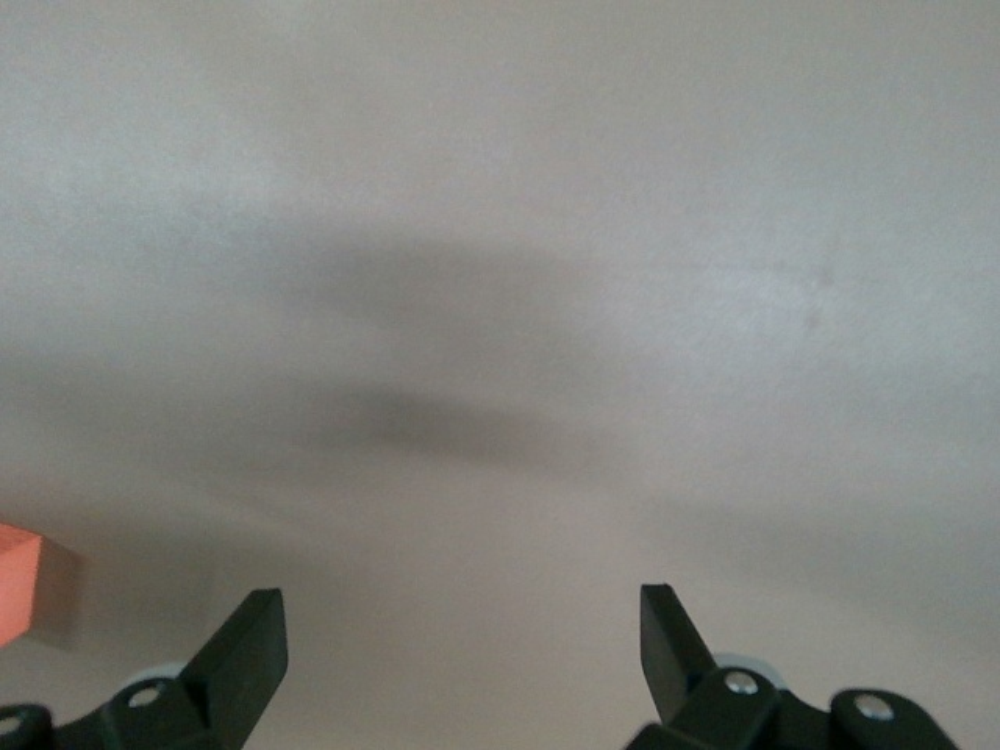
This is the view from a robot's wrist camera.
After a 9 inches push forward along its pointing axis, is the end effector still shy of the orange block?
No.

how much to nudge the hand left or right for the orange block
Left by 10.1 inches.

